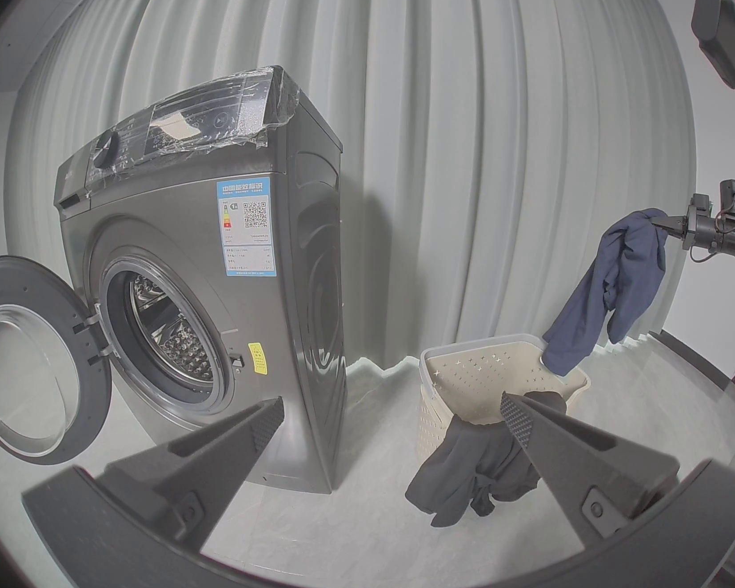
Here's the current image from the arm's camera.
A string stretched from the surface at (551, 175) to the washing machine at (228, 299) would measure 1033 millimeters.
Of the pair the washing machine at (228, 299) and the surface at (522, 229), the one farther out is the surface at (522, 229).
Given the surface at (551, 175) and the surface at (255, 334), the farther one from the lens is the surface at (551, 175).
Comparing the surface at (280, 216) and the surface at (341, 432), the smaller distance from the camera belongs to the surface at (280, 216).
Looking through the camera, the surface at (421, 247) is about 850 millimeters away.
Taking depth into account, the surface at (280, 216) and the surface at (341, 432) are 694 millimeters apart.
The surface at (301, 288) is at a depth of 320 millimeters.
